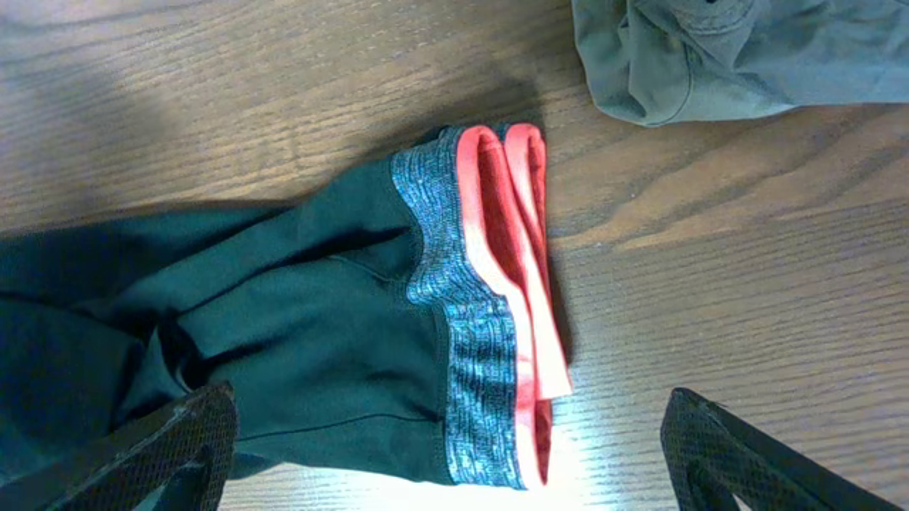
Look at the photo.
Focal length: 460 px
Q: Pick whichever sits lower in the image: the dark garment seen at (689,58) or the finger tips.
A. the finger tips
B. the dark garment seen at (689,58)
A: A
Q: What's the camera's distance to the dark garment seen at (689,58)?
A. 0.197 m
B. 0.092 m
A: A
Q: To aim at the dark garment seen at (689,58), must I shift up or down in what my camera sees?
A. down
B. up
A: B
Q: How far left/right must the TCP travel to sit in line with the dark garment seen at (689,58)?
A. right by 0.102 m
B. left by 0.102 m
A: A
